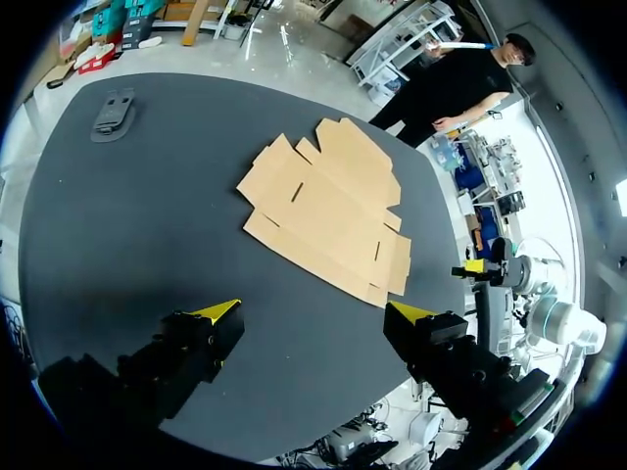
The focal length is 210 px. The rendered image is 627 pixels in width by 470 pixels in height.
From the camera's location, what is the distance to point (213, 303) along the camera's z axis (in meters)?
0.216

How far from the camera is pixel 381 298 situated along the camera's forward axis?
36.5cm

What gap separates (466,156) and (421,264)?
4.451m

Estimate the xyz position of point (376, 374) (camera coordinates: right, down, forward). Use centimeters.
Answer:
(11.7, 27.5, 31.1)

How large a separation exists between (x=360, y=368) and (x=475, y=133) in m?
4.894

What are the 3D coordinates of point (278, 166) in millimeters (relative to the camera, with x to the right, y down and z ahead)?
(-59, -102, 320)

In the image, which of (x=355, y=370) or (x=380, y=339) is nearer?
(x=355, y=370)

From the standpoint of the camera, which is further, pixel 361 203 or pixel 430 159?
pixel 430 159

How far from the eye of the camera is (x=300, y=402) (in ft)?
0.739

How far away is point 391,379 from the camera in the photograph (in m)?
0.325

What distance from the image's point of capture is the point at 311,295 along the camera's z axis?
0.290 m

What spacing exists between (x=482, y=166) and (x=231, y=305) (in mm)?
4682

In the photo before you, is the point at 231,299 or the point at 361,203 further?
the point at 361,203

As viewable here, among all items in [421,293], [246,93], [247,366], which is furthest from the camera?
[421,293]

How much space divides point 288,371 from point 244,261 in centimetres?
16.5

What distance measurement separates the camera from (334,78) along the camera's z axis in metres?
2.045

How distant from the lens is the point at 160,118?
0.224 m

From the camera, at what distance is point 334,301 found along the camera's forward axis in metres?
0.309

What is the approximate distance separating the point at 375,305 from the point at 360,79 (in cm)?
313.5

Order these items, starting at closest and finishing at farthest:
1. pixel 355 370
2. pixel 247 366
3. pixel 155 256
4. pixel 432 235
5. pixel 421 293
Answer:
pixel 155 256, pixel 247 366, pixel 355 370, pixel 421 293, pixel 432 235

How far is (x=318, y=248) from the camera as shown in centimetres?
31.9

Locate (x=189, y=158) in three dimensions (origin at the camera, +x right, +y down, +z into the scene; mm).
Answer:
(-180, -103, 244)

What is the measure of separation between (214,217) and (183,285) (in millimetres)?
95
